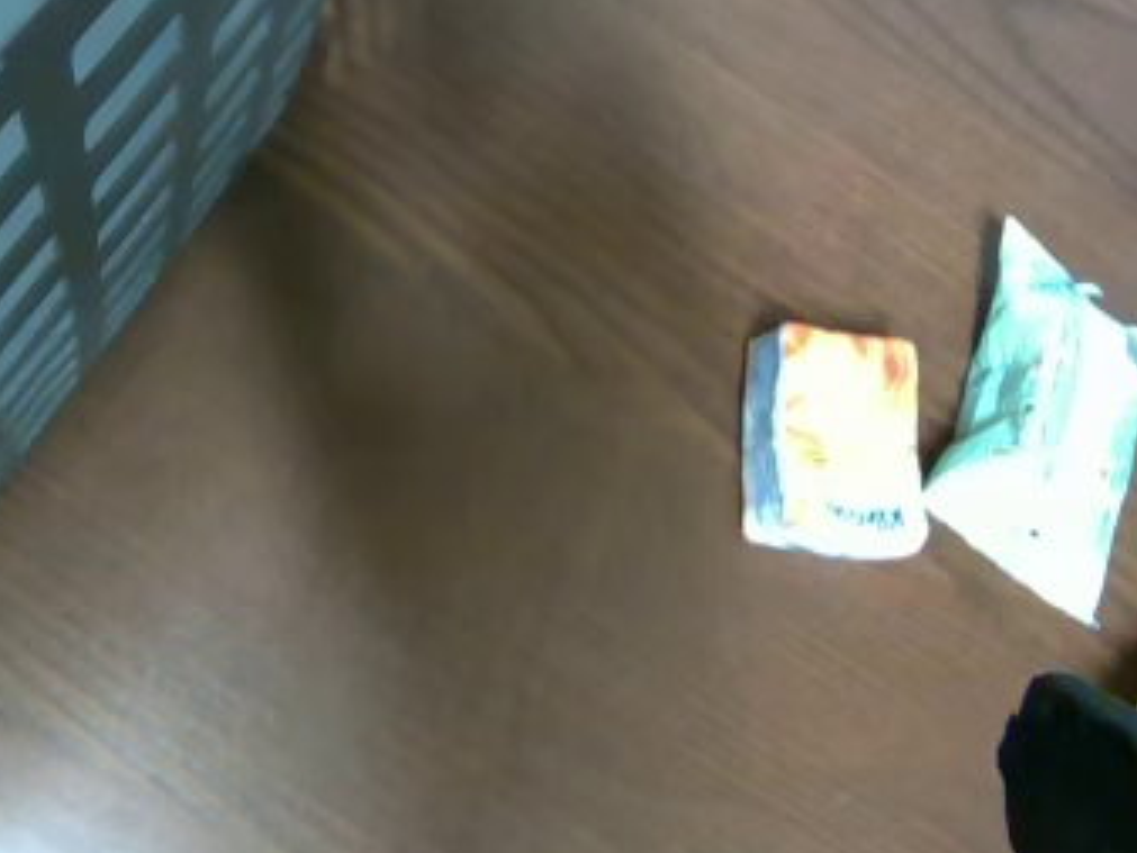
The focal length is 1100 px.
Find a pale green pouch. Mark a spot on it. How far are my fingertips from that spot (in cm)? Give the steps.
Where the fingertips would meet: pixel (458, 740), depth ≈ 9.5 cm
Pale green pouch: pixel (1027, 483), depth ≈ 36.3 cm
Forward = object depth − fingertip depth = 36.3 − 9.5 = 26.8 cm
Right of the fingertips ≈ 18.6 cm
Down from the fingertips ≈ 1.0 cm
Total distance = √(forward² + right² + down²) = √(26.8² + 18.6² + 1.0²) = 32.6 cm
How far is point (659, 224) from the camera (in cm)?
40.1
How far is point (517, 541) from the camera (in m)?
0.357
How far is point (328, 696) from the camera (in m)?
0.331
